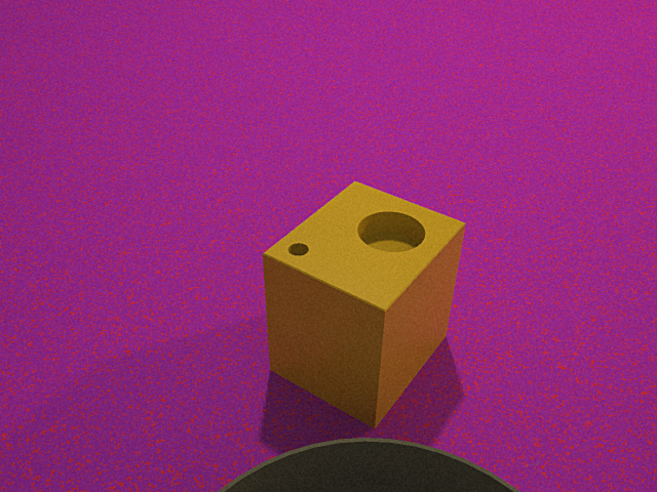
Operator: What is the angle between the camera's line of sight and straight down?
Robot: 52°
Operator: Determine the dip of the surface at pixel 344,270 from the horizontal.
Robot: 0°
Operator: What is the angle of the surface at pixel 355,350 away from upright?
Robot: 0°
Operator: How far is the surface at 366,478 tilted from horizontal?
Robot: 89°
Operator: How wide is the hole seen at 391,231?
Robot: 1 inch
